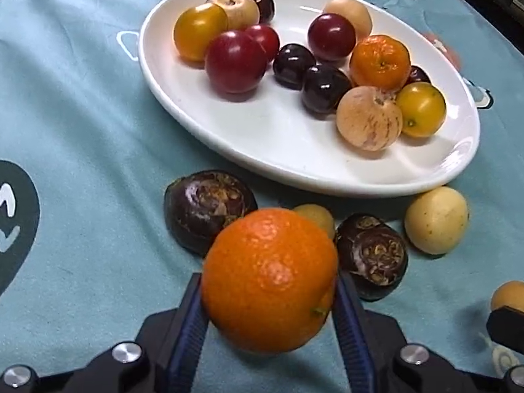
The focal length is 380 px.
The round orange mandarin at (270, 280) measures 3.8 cm across.
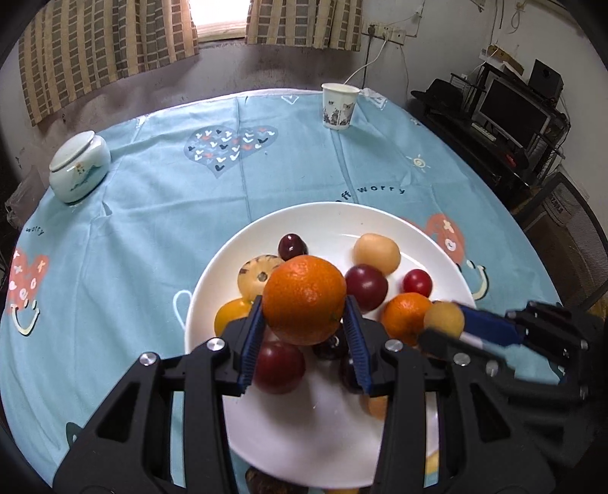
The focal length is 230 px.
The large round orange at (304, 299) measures 3.9 cm across.
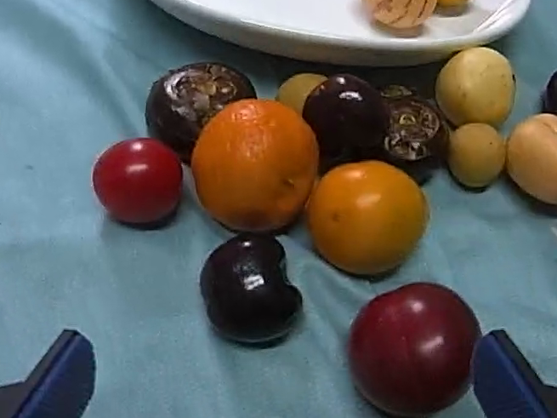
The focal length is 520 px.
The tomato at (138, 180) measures 3.2 cm across.
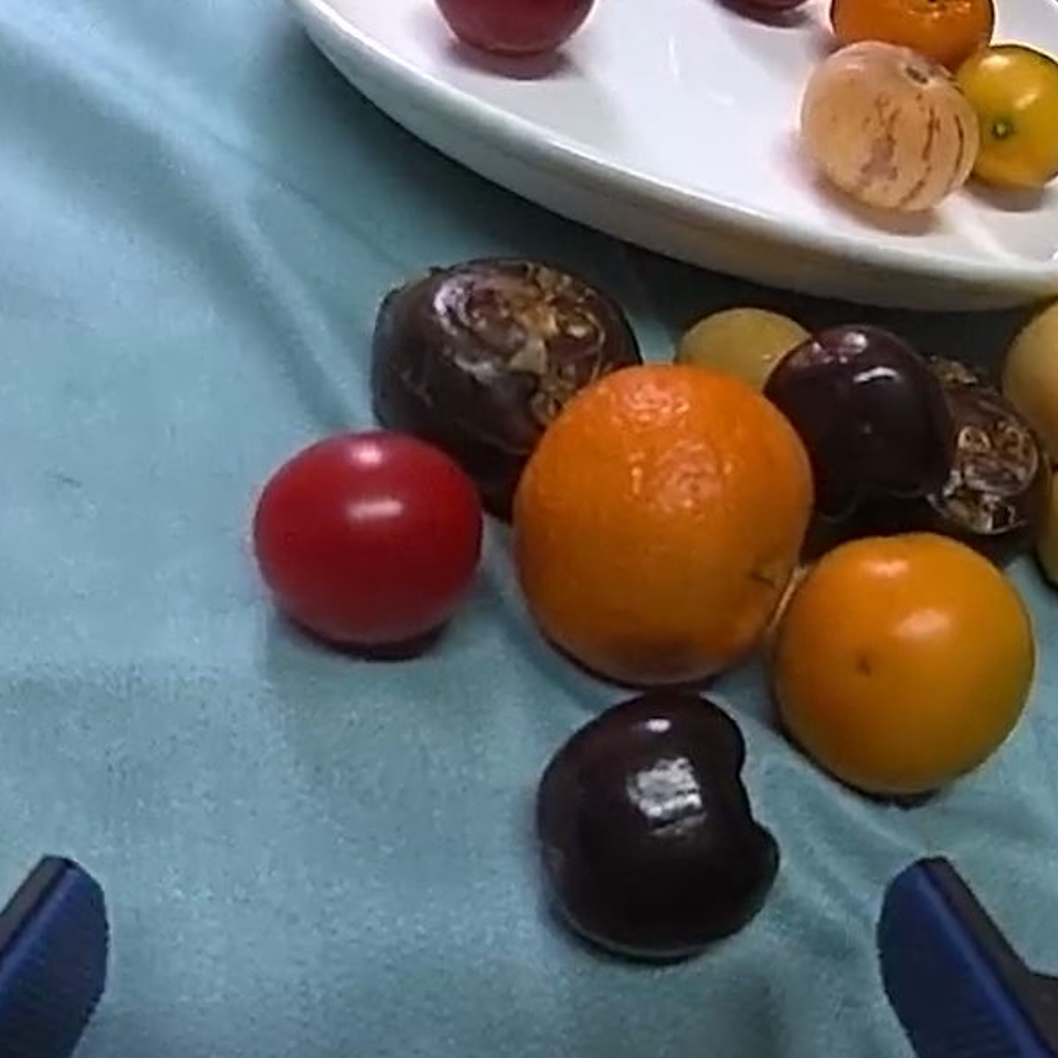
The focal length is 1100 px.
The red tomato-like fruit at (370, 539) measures 3.2 cm across.
